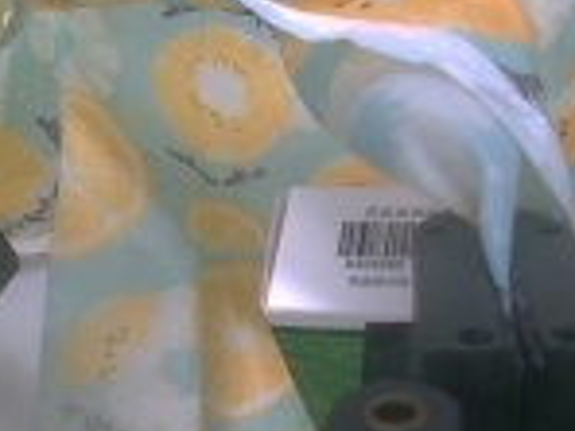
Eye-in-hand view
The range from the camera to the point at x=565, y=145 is 4.7 inches.
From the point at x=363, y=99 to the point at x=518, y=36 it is 1.4 inches.
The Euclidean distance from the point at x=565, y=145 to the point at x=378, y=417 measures 2.6 inches.
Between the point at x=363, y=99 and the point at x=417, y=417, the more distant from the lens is the point at x=363, y=99.
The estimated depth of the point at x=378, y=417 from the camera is 2.8 inches.
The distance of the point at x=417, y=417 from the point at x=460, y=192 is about 1.9 inches.
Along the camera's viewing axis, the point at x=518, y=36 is 5.6 inches out.
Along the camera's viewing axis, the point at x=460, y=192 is 4.4 inches out.
